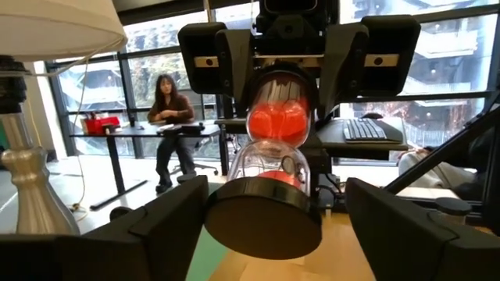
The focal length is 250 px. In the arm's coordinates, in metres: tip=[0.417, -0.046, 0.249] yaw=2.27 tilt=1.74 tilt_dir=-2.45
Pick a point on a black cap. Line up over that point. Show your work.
Black cap: pixel (451, 206)
Spot straight below the gripper: (275, 187)
Offset right in the image ≈ 0.296 m
Offset up in the image ≈ 0.261 m (as if seen from straight overhead; perspective puts the point's pixel below the landing spot)
Image right, in the arm's axes = (cos(yaw), sin(yaw)) = (cos(2.27), sin(2.27)) = (-0.644, 0.765)
Image up, in the arm's axes = (-sin(yaw), cos(yaw)) = (-0.765, -0.644)
Move = offset right · image right + offset up · image up = 0.296 · (-0.644, 0.765) + 0.261 · (-0.765, -0.644) = (-0.390, 0.058) m
New position = tip + move = (0.417, -0.046) + (-0.390, 0.058) = (0.027, 0.012) m
Length of the move = √((-0.390)² + 0.058²) = 0.394 m
Lined up before moving (within 0.02 m)? 0.394 ≥ 0.02, so no
